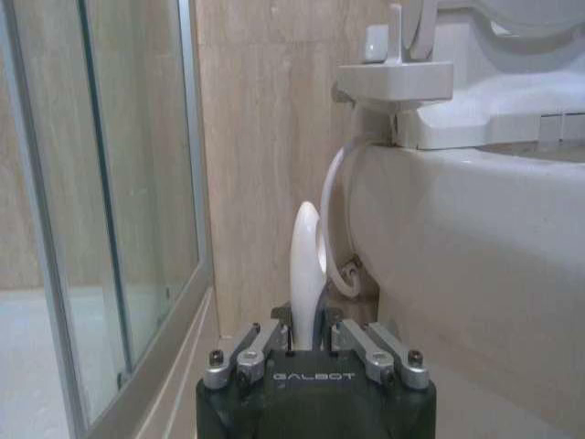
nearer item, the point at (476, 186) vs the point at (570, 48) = The point at (476, 186).
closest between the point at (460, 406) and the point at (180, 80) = The point at (460, 406).
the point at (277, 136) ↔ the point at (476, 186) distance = 51.5cm.
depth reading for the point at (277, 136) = 74.4cm.
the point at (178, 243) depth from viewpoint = 66.3cm.
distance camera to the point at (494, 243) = 29.3cm.
